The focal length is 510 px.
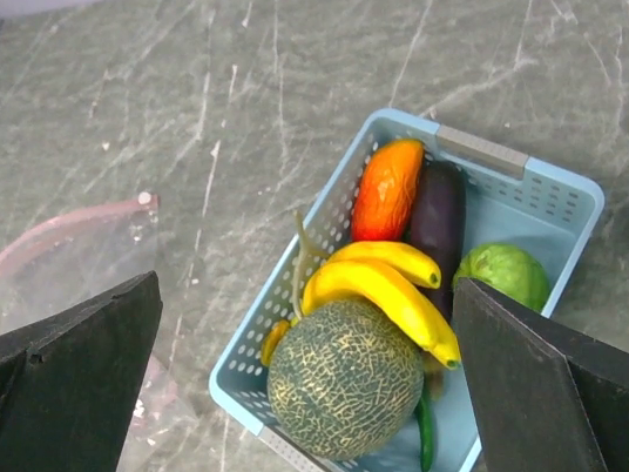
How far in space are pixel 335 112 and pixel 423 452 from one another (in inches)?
14.37

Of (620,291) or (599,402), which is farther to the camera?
(620,291)

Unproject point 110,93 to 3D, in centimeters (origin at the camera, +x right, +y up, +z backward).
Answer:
(-29.1, 20.4, -72.6)

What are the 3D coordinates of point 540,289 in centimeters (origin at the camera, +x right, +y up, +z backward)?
(17.5, -4.1, -39.1)

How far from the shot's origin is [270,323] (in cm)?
46.5

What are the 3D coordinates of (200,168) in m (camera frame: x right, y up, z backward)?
(-0.139, 0.083, -0.623)

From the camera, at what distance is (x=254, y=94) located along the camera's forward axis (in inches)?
24.91

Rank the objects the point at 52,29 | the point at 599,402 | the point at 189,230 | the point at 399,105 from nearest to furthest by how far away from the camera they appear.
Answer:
the point at 599,402
the point at 399,105
the point at 189,230
the point at 52,29

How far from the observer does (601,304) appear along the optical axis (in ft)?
1.388

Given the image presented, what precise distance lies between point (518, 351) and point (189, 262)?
51.8 cm

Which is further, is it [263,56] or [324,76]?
[263,56]

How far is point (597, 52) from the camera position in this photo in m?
0.497

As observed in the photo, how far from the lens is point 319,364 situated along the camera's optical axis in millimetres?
362

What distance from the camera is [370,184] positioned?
1.520 ft

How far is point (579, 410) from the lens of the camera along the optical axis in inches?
2.97

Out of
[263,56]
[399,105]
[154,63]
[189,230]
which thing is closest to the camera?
[399,105]

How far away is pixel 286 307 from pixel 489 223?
20.6cm

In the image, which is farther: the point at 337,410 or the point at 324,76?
the point at 324,76

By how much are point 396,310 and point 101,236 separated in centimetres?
43.3

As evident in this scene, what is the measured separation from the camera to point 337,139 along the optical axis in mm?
569

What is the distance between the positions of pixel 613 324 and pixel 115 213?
0.548 meters

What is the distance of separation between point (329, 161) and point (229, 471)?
1.078 ft

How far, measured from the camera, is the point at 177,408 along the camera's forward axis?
1.729 ft
